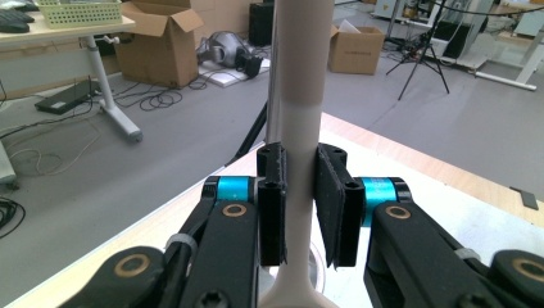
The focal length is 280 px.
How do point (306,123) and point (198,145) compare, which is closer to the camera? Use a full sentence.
Of point (306,123) and point (198,145), the one in front from the camera's view is point (306,123).
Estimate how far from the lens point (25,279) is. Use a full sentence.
The scene depth at point (25,279) is 94.3 centimeters.
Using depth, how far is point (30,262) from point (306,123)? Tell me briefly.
Straight-line distance, point (30,262) to point (306,123): 131.5 centimeters.
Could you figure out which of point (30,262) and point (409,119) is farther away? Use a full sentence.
Between point (30,262) and point (409,119), the greater distance from the camera belongs to point (409,119).
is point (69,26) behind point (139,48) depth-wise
nope
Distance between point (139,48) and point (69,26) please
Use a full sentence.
As the crow flies, point (139,48) to point (69,26) is 93.6 centimeters.
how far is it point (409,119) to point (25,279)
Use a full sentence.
Measured in 3D, the distance from point (409,119) to point (25,279) is 221.3 centimeters.
